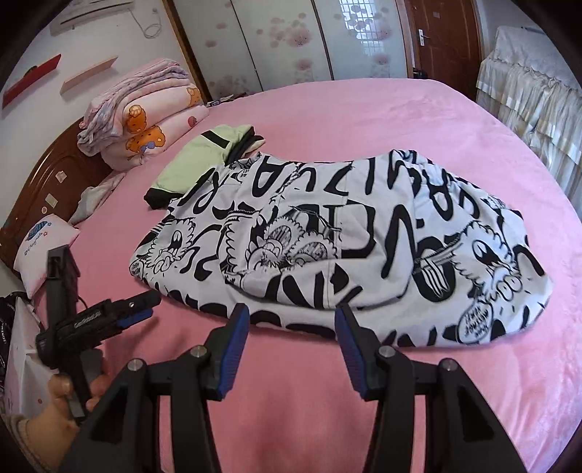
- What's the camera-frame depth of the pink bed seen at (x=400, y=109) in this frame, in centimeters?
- About 57.9 cm
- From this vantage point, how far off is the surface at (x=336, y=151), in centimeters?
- About 45.5 cm
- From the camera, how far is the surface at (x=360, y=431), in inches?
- About 5.4 in
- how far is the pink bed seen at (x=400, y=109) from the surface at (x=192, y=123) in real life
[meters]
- About 1.160 m
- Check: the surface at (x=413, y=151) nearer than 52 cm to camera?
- Yes
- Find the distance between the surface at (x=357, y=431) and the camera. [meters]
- About 0.139 m
